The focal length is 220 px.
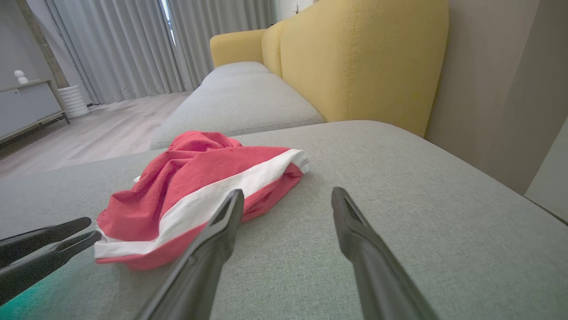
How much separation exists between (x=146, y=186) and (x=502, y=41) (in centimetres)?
75.3

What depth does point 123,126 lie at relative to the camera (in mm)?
2043

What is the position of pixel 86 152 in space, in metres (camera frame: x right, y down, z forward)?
(-1.461, -0.184, 1.573)

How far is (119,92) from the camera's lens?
324.6 centimetres

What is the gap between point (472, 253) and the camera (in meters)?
0.200

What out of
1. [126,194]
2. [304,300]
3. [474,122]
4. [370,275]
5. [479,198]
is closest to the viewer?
[370,275]

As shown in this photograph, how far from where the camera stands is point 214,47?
251.2cm

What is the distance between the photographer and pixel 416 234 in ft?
0.720

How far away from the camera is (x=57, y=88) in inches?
89.74

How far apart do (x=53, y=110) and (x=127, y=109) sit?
27.83 inches

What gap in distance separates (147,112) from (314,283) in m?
2.885

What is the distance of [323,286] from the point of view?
0.610ft

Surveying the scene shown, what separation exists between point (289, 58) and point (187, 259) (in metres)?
1.366

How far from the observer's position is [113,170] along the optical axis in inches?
15.08

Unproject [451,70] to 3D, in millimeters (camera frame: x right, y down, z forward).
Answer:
(476, -306, 604)

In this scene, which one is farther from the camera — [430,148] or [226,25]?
[226,25]

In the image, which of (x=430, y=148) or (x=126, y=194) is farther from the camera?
(x=430, y=148)

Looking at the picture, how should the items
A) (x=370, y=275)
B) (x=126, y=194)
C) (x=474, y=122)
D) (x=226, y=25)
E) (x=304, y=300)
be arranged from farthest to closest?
(x=226, y=25) → (x=474, y=122) → (x=126, y=194) → (x=304, y=300) → (x=370, y=275)

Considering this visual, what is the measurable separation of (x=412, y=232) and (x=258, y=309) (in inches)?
6.55

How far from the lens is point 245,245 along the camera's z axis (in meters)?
0.220

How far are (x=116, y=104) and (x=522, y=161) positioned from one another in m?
4.092

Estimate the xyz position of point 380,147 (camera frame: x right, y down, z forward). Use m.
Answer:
(0.166, -0.052, 0.377)

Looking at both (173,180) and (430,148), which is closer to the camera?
(173,180)
